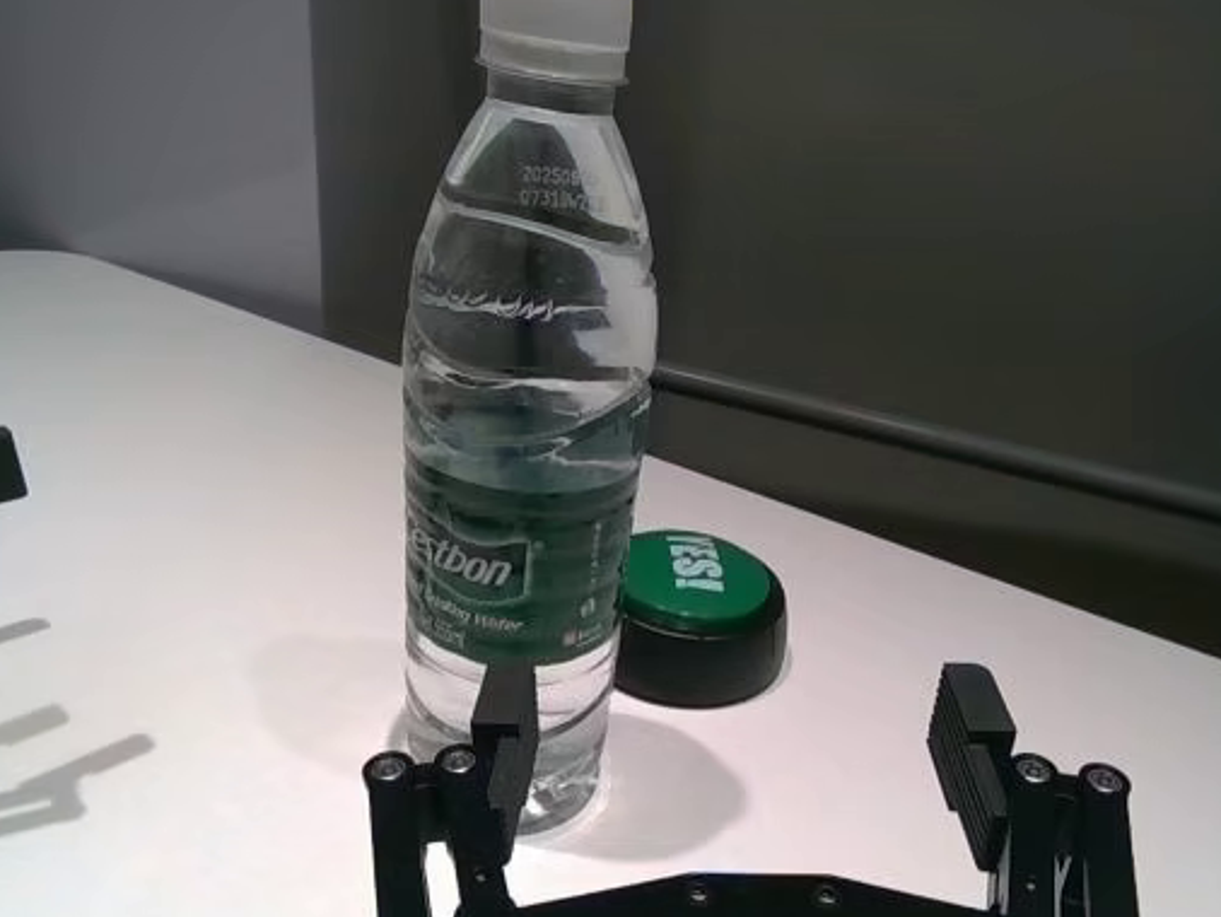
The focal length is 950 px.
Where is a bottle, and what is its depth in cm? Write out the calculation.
Pixel: (532, 319)
Opposite edges: (406, 406), (647, 406)
Span in pixels = 647 - 406 = 241 px
True span ≈ 5.8 cm
Distance = focal length * true span / span in pixels = 950 * 5.8 / 241 = 22.9 cm
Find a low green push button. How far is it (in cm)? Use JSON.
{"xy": [703, 609], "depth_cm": 35.3}
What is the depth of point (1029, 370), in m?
0.902
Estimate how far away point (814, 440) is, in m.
1.012
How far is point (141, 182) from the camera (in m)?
0.649
